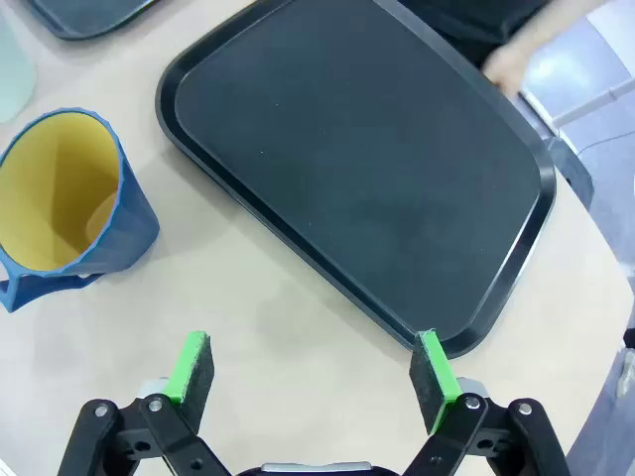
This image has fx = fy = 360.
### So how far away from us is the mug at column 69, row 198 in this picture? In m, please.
0.191

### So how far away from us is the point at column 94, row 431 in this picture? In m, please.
0.073

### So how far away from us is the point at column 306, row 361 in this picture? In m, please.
0.260

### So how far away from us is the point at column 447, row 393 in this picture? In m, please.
0.096

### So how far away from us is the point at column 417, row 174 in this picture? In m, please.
0.292

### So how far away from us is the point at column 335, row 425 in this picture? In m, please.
0.260

